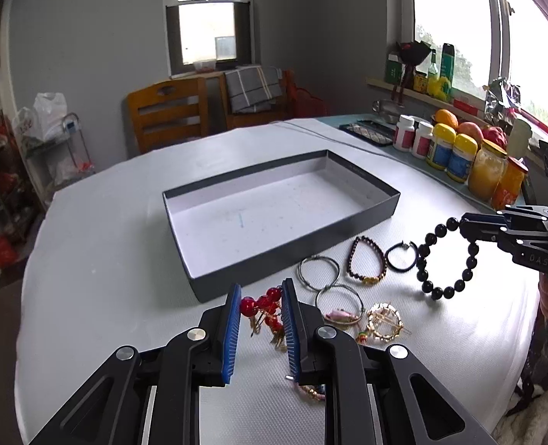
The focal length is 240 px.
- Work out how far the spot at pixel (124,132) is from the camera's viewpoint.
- 40.6 inches
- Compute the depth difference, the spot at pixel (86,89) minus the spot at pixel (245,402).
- 24.3 inches
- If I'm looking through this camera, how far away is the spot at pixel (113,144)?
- 40.2 inches
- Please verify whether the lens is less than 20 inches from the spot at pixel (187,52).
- No
